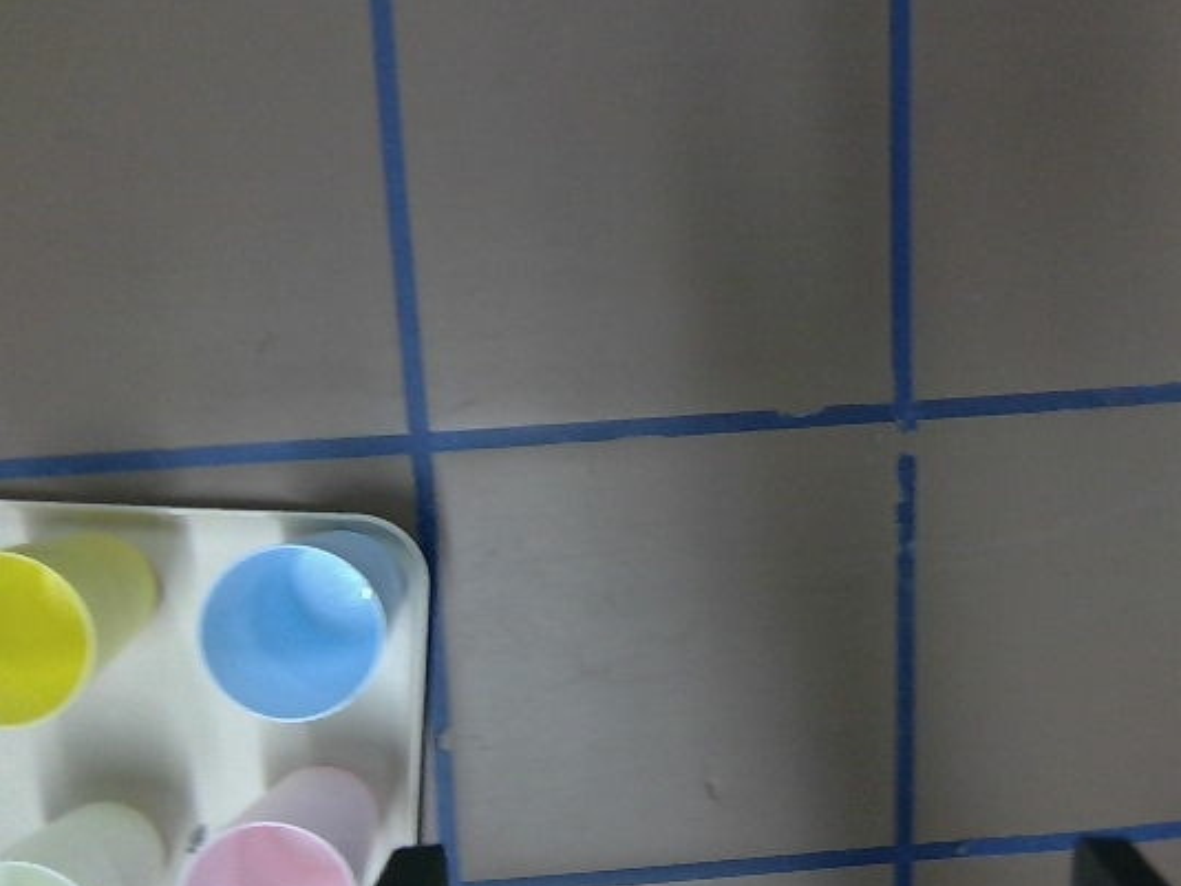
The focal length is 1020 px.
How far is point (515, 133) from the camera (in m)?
0.478
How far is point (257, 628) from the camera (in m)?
0.462
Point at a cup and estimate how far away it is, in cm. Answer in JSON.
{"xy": [34, 666], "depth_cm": 45.9}
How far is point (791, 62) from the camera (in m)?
0.480
